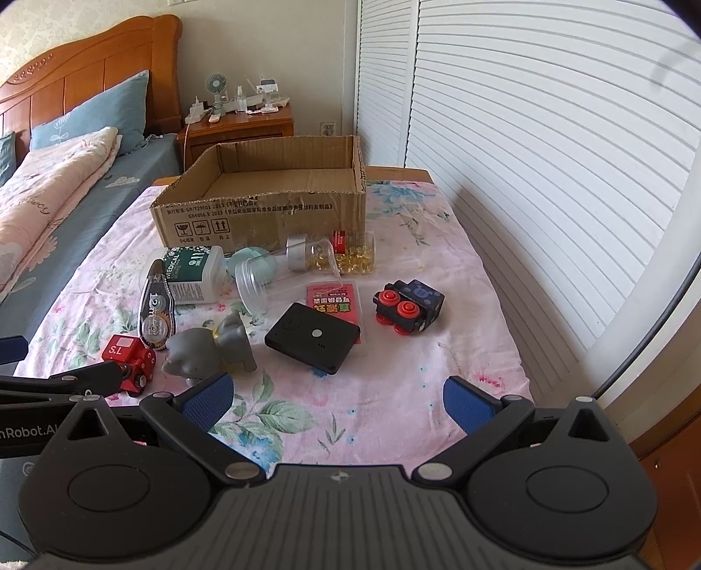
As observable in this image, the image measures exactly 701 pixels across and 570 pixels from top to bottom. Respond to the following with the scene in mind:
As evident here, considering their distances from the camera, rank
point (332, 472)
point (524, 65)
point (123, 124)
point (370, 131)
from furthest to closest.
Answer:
point (370, 131) > point (123, 124) > point (524, 65) > point (332, 472)

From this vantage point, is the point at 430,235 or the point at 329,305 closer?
the point at 329,305

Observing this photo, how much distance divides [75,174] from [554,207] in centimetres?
121.7

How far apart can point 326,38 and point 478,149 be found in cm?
121.0

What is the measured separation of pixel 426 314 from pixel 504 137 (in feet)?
1.271

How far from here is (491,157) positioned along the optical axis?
499 mm

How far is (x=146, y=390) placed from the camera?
245 millimetres

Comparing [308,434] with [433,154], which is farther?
[433,154]

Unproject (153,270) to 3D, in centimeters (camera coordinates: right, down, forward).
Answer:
(-18.3, -2.9, 28.3)

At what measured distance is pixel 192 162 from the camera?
45.28 inches

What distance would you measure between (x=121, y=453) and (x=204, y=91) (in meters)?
1.684

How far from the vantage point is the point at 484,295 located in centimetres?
33.2

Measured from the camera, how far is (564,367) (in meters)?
0.393

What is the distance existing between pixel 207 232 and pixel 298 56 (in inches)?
55.14

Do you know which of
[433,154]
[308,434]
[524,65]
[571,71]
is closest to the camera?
[308,434]

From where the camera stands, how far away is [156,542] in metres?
0.033

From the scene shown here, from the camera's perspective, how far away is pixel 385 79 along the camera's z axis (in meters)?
0.965

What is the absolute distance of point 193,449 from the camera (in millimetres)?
61

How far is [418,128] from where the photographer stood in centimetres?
76.5

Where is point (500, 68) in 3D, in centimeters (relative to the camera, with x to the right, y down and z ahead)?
(27.0, -38.8, 39.7)

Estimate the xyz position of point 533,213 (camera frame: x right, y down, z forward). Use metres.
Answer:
(0.297, -0.133, 0.427)

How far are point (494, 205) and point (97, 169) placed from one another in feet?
3.936

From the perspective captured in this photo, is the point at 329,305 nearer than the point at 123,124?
Yes
